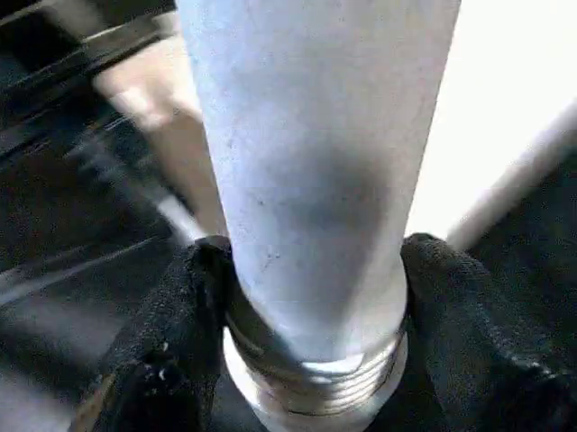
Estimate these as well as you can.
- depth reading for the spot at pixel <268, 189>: 6.0 cm.
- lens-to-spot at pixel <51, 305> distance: 16.9 cm.
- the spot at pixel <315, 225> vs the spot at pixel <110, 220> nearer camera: The spot at pixel <315, 225>.
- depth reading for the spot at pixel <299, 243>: 6.6 cm.
